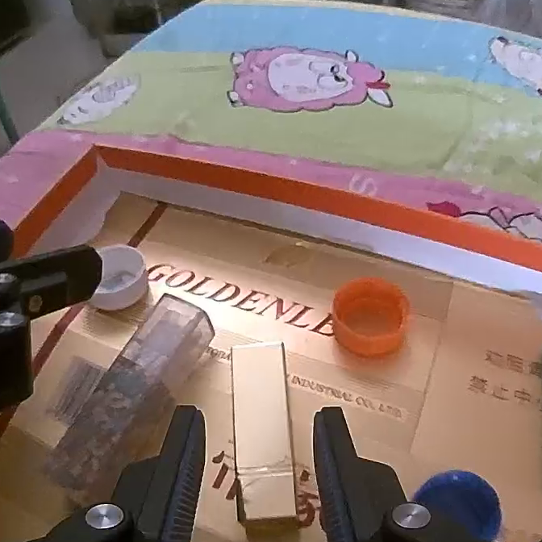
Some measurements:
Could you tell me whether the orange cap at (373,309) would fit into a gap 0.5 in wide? No
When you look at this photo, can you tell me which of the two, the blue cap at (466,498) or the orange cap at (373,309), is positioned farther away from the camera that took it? The orange cap
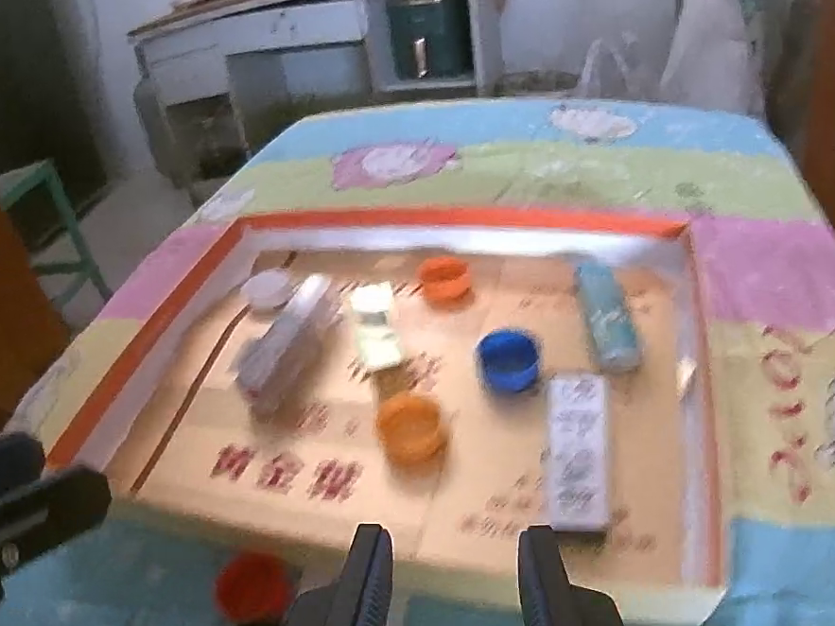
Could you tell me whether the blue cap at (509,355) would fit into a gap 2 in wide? Yes
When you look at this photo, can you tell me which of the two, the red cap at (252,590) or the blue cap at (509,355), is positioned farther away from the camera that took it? The blue cap
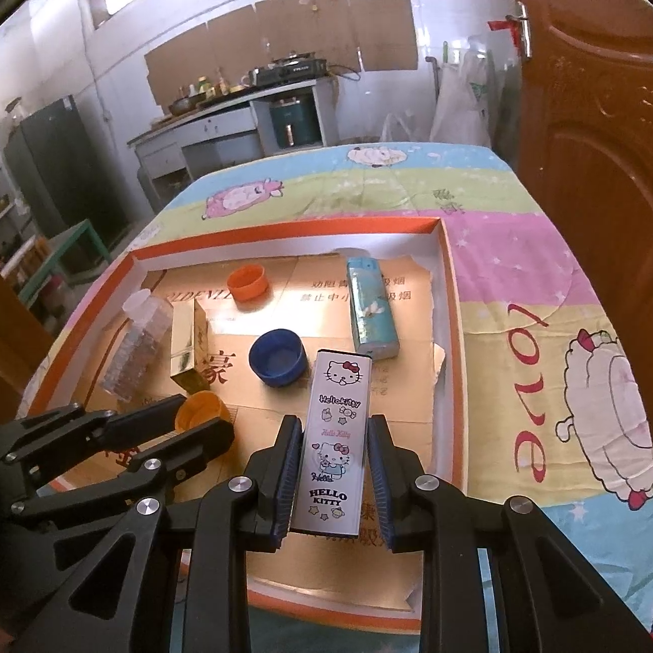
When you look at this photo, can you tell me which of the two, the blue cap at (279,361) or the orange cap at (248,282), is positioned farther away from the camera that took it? The orange cap
